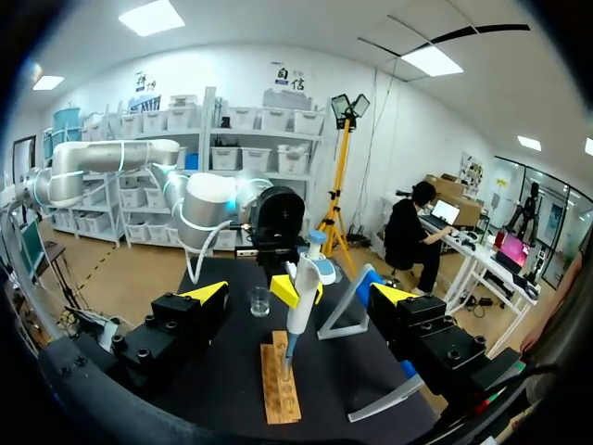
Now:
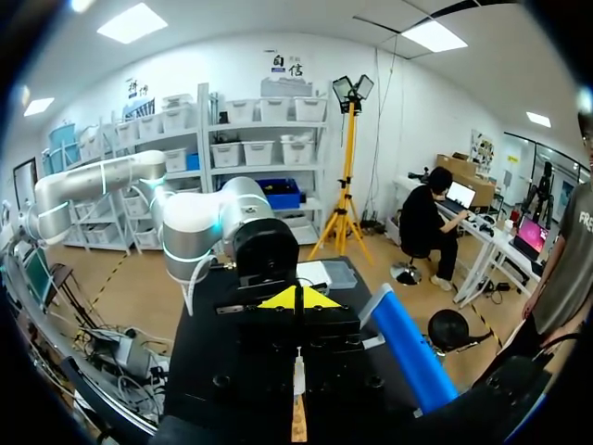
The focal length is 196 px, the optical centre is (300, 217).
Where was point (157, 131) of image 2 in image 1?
[160, 127]
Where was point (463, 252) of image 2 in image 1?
[445, 268]
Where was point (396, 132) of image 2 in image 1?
[387, 150]
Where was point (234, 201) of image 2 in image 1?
[247, 184]
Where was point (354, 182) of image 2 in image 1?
[343, 195]
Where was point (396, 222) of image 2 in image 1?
[381, 236]
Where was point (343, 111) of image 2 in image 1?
[338, 127]
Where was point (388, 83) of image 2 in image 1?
[384, 104]
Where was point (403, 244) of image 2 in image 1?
[387, 255]
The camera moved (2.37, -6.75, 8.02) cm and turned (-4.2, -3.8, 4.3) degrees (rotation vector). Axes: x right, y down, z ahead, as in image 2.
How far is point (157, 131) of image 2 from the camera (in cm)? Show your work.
Same point in image 1: (160, 127)
Lens distortion: too large to triangulate
Estimated depth ≈ 143.8 cm
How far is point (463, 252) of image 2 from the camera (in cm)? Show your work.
Same point in image 1: (445, 268)
Lens distortion: too large to triangulate
Estimated depth ≈ 208.3 cm
